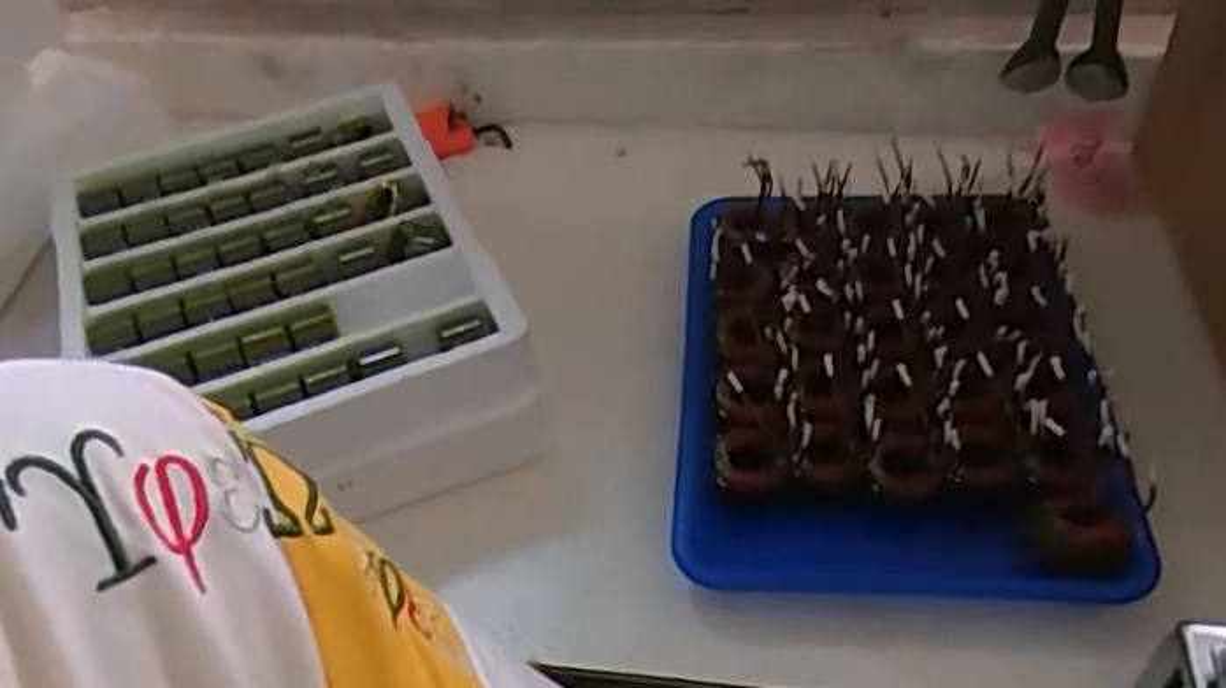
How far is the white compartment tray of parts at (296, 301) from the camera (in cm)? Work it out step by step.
Opposite edges: (61, 354), (470, 227)
True size ≈ 29.0 cm
Apparent size = √((470 - 61)² + (354 - 227)²) = 428 px
Focal length ≈ 1020 px
Distance from the camera = focal length × true size / apparent size = 1020 × 29.0 / 428 = 69.1 cm
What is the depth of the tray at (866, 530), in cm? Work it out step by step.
Opposite edges: (671, 545), (1159, 548)
True size ≈ 29.6 cm
Apparent size = √((1159 - 671)² + (548 - 545)²) = 488 px
Distance from the camera = focal length × true size / apparent size = 1020 × 29.6 / 488 = 61.9 cm
